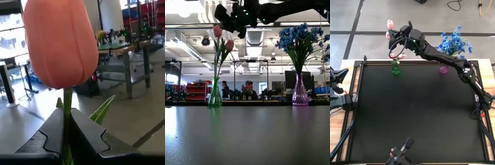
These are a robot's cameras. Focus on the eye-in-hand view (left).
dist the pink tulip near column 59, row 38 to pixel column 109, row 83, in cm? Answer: 364.6cm
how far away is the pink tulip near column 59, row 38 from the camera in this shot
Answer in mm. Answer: 85mm
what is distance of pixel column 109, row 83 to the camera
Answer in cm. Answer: 369.4cm
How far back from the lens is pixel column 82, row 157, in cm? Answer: 7.3cm
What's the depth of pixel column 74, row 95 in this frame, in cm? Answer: 361.6cm
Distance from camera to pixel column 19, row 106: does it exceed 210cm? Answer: yep
